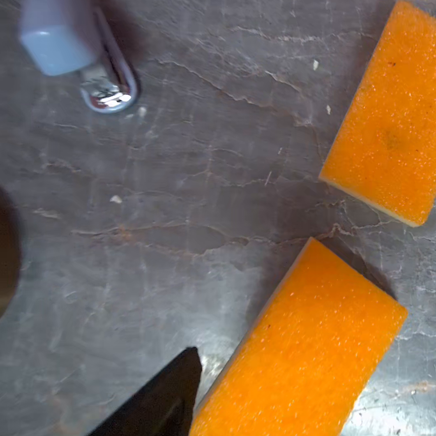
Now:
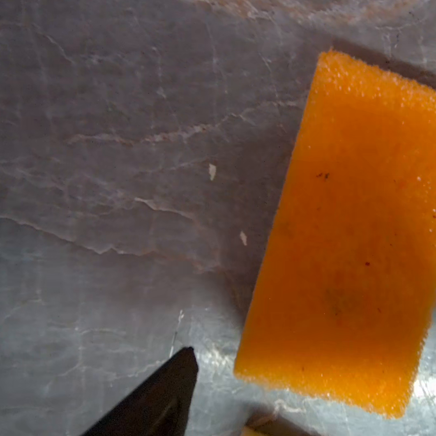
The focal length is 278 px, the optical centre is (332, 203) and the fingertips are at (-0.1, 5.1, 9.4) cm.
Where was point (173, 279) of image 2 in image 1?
[279, 126]
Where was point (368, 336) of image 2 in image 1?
[408, 165]
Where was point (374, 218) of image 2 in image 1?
[418, 96]
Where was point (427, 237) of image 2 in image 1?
out of view
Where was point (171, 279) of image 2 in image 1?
[278, 125]
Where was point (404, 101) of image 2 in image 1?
out of view
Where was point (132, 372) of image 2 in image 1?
[240, 183]
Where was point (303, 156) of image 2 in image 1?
[382, 50]
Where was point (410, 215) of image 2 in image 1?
out of view
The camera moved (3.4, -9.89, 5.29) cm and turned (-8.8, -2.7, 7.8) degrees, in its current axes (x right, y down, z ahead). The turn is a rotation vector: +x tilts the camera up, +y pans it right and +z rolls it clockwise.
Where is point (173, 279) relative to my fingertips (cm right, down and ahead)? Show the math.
Match in image 1: (279, 126)
Lens distortion: small
With the camera's turn undone = (279, 126) rotated by (8.8, 2.7, -7.8) degrees = (277, 86)
Shift in y = 86 - 279 = -193 px
Pixels from centre = 86 - 203 = -117 px
Depth = (focal length × move down - pixels from centre × move ahead) / shift = (278 × (-9.89) - (-117) × 5.29) / (-193) = (-2749.42 - (-618.93)) / (-193) = -2130.49 / (-193) = 11.0 cm
Right of the camera ≈ -6.3 cm
Down from the camera ≈ 2.8 cm
Offset = (right, down, depth) - fingertips = (-6.3, 2.8, 11.0) - (-0.1, 5.1, 9.4) = (-6.2, -2.3, 1.6) cm
Between the fingers? no
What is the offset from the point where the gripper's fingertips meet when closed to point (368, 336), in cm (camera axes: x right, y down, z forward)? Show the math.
Match in image 1: (408, 165)
Lens distortion: small
With the camera's turn undone = (408, 165) rotated by (8.8, 2.7, -7.8) degrees = (416, 108)
Shift in y = 108 - 336 = -228 px
Pixels from centre = 108 - 203 = -95 px
Depth = (focal length × move down - pixels from centre × move ahead) / shift = (278 × (-9.89) - (-95) × 5.29) / (-228) = (-2749.42 - (-502.55)) / (-228) = -2246.87 / (-228) = 9.9 cm
Right of the camera ≈ 1.3 cm
Down from the camera ≈ 4.4 cm
Offset = (right, down, depth) - fingertips = (1.3, 4.4, 9.9) - (-0.1, 5.1, 9.4) = (1.4, -0.7, 0.5) cm
Between the fingers? maybe
